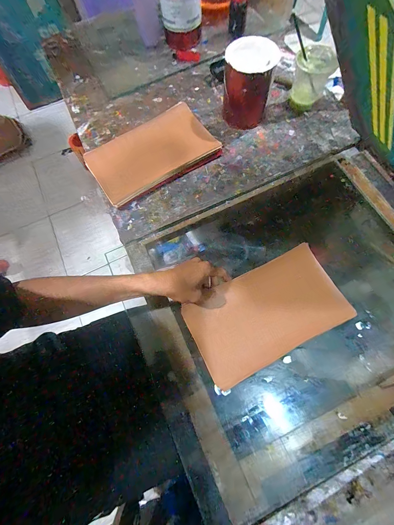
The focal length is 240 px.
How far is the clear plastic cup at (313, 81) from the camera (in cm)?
57.7
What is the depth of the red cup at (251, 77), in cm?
55.7
